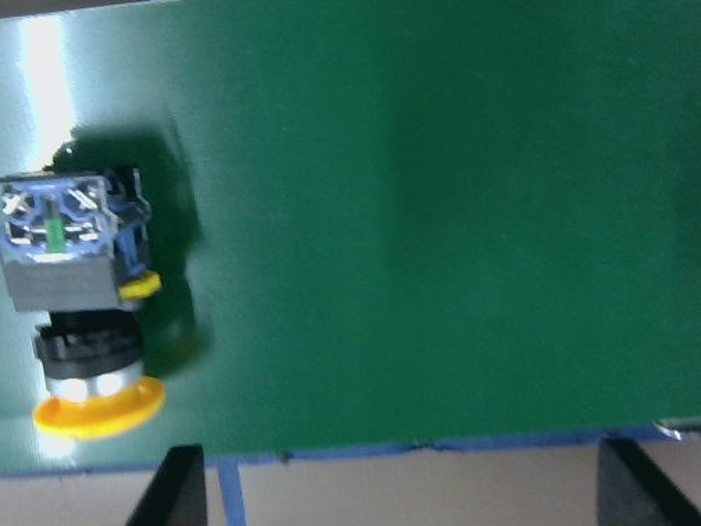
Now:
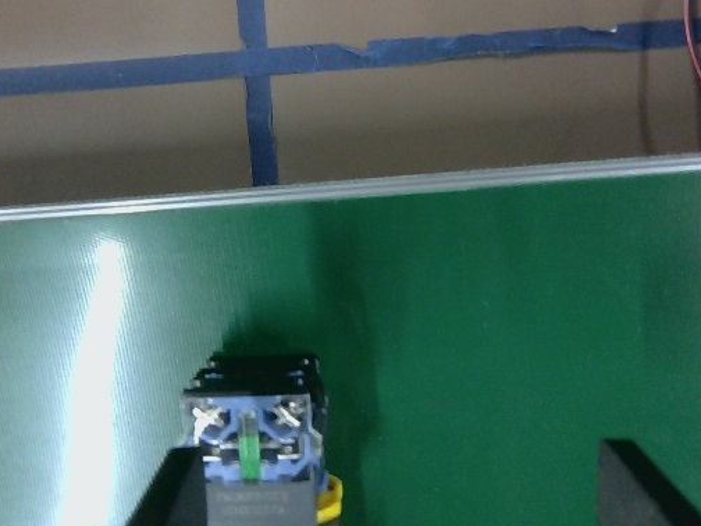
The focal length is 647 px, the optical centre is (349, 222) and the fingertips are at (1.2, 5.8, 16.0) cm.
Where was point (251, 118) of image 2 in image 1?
out of view
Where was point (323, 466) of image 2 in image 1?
[137, 257]
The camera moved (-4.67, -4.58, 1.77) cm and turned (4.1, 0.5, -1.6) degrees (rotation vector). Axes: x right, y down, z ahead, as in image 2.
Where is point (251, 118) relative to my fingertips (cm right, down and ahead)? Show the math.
In image 1: out of view, so can't triangulate
Depth by eye ≈ 24.3 cm
Right of the camera = (x - centre x) · depth / focal length = (251 - 349) · 24.3 / 647 = -3.7 cm
Down from the camera = (y - centre y) · depth / focal length = (118 - 222) · 24.3 / 647 = -3.9 cm
From the fingertips = (right, down, depth) - fingertips = (-3.7, -3.9, 24.3) - (1.2, 5.8, 16.0) = (-4.9, -9.7, 8.3) cm
Between the fingers? no
